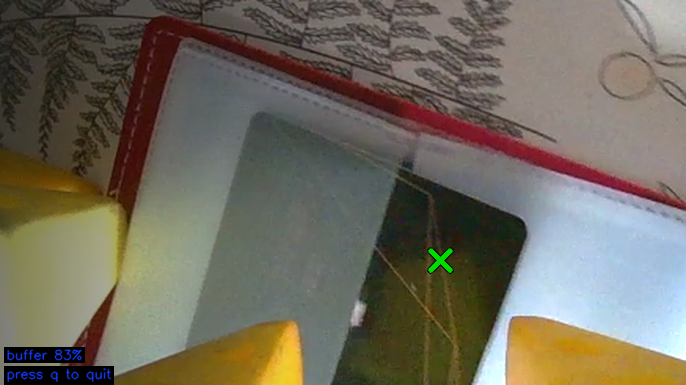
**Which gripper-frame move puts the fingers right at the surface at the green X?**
Right 0.3 inches / up 0.2 inches / forward 0.6 inches

